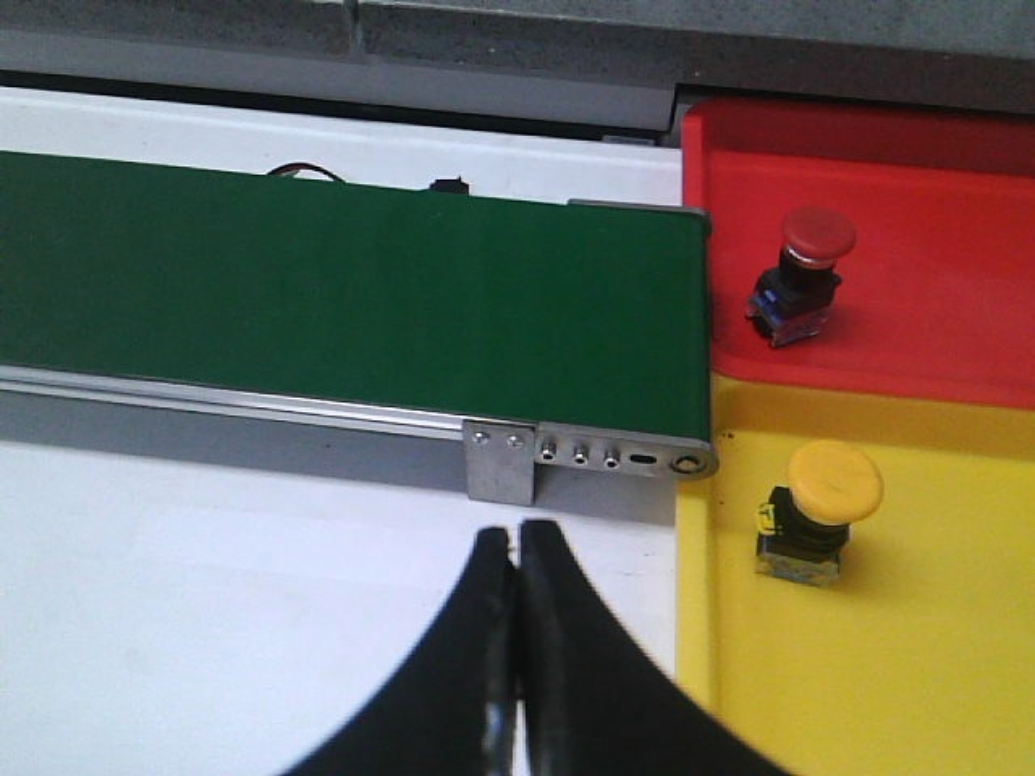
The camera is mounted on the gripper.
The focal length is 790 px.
Judging by the image, which way, down or up, should the red button at x=817, y=233 go to reach the yellow tray at x=896, y=670? down
For grasp planning: is the width of the red button at x=817, y=233 more than 2.3 centimeters? Yes.
What is the depth of the red tray at x=932, y=322 relative to the yellow button at x=835, y=480, as seen from the camera: closer or farther? farther
If you start at the yellow button at x=835, y=480 and move toward the yellow tray at x=896, y=670 in the picture, do you go down or up? down
The red tray at x=932, y=322 won't move. To reach it, does the yellow tray at x=896, y=670 go up or down in the image? up
